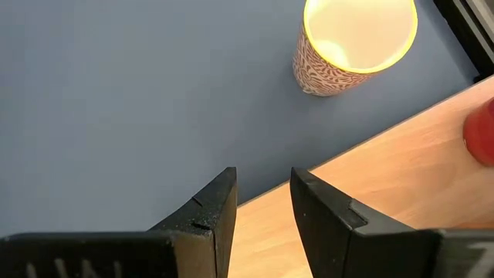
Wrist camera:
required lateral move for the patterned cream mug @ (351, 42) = right
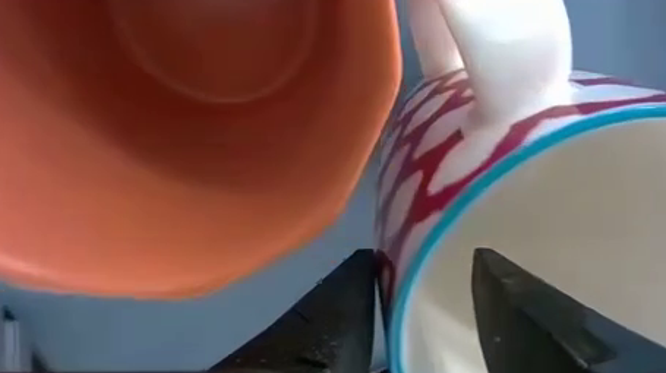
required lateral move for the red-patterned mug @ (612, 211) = right
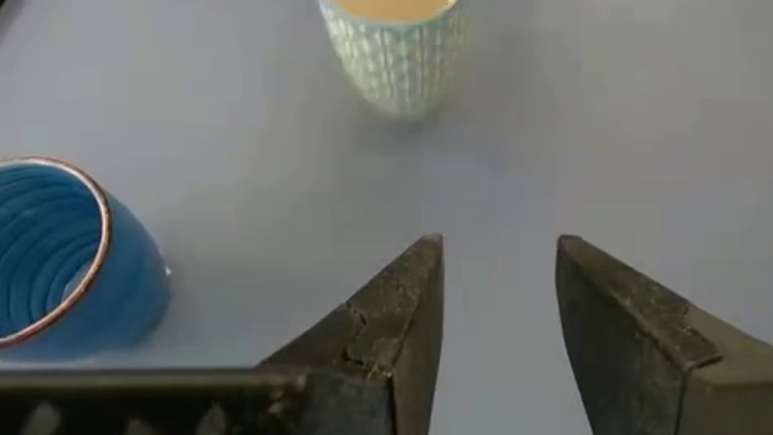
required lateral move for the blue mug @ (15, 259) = left
